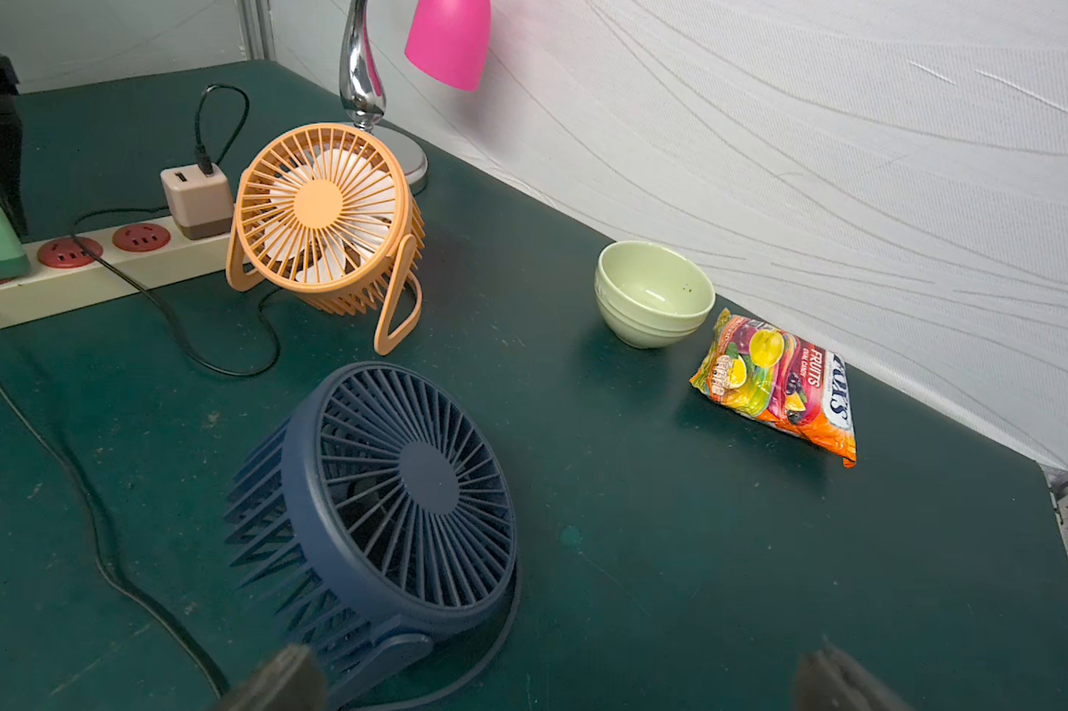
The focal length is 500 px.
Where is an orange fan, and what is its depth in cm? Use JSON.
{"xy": [327, 230], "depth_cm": 38.0}
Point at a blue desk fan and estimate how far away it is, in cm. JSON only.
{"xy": [372, 509], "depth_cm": 20.8}
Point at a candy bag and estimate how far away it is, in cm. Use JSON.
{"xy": [769, 375], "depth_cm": 45.9}
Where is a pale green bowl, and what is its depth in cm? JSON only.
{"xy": [635, 273], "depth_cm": 52.1}
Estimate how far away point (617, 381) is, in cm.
47.1
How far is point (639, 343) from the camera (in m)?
0.480
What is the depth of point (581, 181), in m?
0.644
